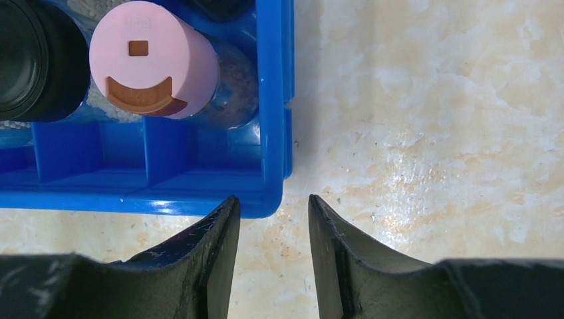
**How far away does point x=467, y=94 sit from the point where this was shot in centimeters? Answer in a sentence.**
Point x=467, y=94 is at a depth of 20.3cm.

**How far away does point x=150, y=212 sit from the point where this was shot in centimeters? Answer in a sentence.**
Point x=150, y=212 is at a depth of 16.3cm.

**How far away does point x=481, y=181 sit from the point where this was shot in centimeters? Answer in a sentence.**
Point x=481, y=181 is at a depth of 21.1cm.

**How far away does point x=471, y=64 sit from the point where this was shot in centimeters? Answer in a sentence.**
Point x=471, y=64 is at a depth of 20.0cm.

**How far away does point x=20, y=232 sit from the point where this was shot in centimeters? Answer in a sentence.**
Point x=20, y=232 is at a depth of 28.8cm.

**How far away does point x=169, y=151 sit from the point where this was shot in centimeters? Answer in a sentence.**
Point x=169, y=151 is at a depth of 20.8cm.

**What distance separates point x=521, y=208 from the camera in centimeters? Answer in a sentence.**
Point x=521, y=208 has a depth from the camera of 20.9cm.

